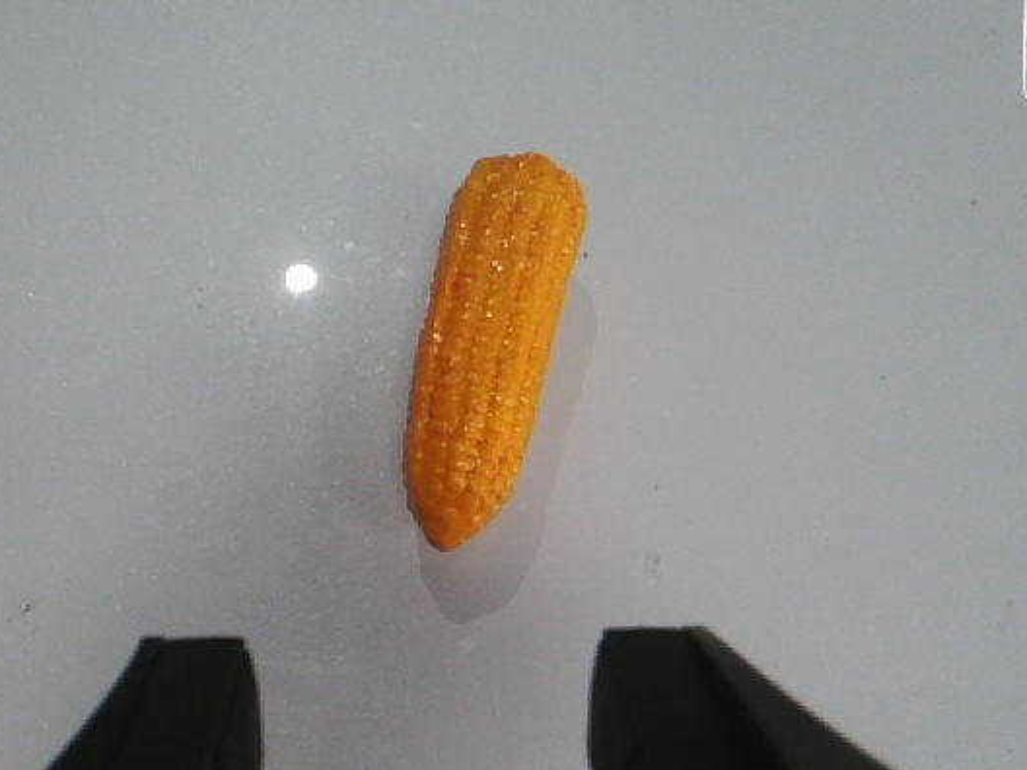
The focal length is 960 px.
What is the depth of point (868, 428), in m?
0.323
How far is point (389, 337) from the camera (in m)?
0.341
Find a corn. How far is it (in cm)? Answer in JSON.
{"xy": [510, 244], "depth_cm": 30.6}
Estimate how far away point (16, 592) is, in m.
0.307
